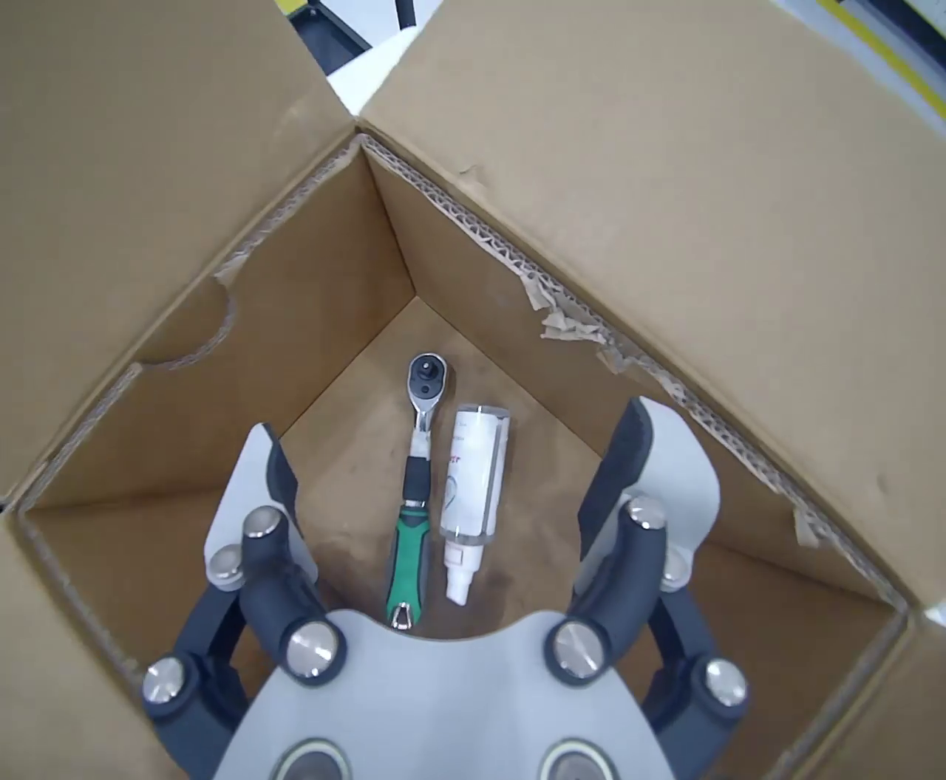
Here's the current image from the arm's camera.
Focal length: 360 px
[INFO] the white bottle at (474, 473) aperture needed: 38 millimetres.
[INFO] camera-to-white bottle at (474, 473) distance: 250 millimetres.
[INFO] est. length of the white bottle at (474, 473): 141 millimetres.
